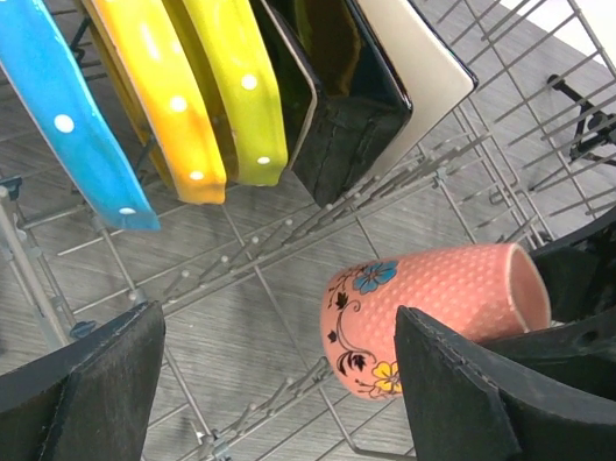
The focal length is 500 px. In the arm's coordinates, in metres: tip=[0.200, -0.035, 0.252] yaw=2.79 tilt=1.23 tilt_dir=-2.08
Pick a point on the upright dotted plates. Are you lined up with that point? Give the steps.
Upright dotted plates: pixel (55, 91)
Where the gripper would land if lowered vertically: (139, 380)
Gap right in the image ≈ -0.072 m
Gap up in the image ≈ 0.091 m
Image right, in the arm's axes = (cos(yaw), sin(yaw)) = (cos(2.79), sin(2.79)) = (-0.939, 0.344)
Image up, in the arm's axes = (-sin(yaw), cos(yaw)) = (-0.344, -0.939)
Move = gap right * image right + gap up * image up = -0.072 * (-0.939, 0.344) + 0.091 * (-0.344, -0.939) = (0.036, -0.110) m
Target = tip + move = (0.200, -0.035) + (0.036, -0.110) = (0.236, -0.145) m
Distance to move = sqrt(0.036^2 + (-0.110)^2) = 0.116 m
Lined up (within 0.02 m)? 0.116 >= 0.02, so no
